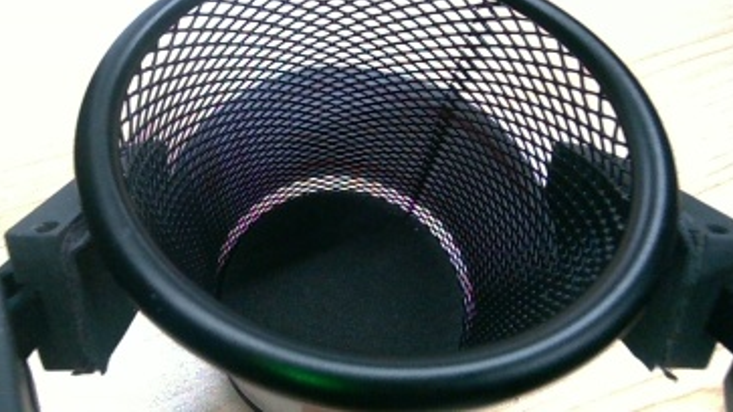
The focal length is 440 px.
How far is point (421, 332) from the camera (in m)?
0.13
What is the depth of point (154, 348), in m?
0.14
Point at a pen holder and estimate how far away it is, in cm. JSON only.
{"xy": [374, 166], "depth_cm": 14.6}
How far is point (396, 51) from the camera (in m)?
0.12
